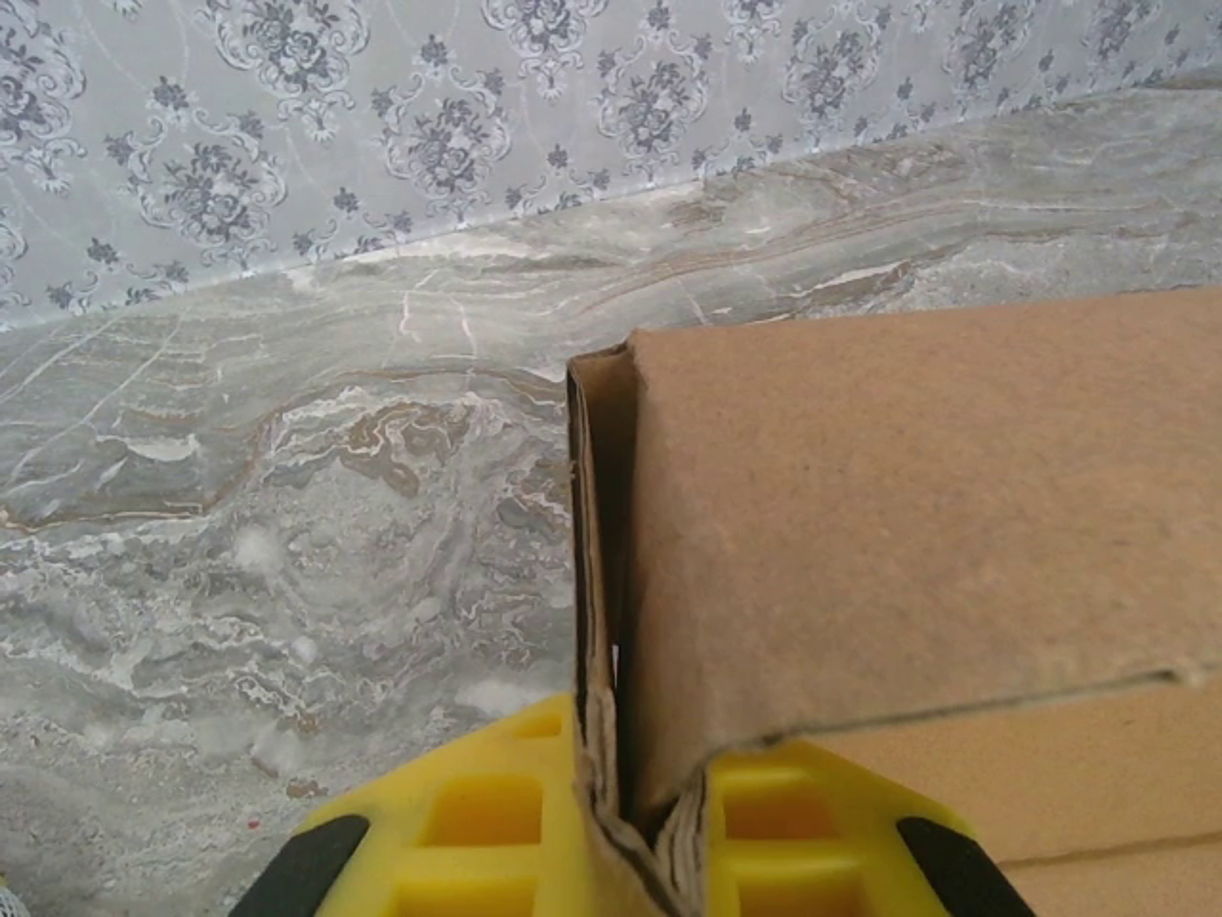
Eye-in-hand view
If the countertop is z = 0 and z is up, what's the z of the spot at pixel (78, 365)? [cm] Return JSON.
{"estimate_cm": 0.0}
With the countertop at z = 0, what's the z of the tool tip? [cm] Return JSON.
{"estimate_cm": 13.4}
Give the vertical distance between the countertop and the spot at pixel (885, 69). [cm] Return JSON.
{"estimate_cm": 3.1}
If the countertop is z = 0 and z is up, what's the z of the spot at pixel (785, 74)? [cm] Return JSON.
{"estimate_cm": 3.9}
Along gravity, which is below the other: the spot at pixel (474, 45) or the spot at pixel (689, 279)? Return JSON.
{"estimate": "spot at pixel (689, 279)"}
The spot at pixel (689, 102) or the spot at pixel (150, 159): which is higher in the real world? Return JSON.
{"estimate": "spot at pixel (150, 159)"}
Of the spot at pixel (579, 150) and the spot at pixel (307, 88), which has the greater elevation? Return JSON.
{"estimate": "spot at pixel (307, 88)"}
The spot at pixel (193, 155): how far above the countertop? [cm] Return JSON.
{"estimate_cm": 5.3}
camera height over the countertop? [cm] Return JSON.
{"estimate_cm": 22.8}
